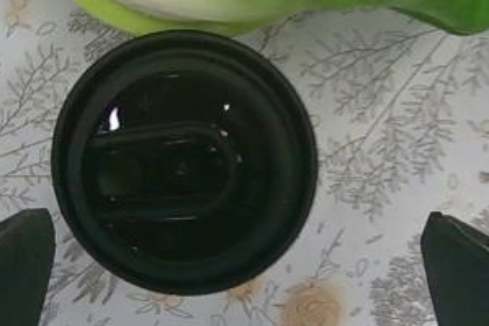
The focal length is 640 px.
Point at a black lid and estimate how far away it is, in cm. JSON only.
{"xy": [185, 161], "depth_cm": 20.2}
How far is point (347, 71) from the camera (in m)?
0.300
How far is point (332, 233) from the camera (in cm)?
30.8
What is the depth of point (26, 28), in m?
0.299
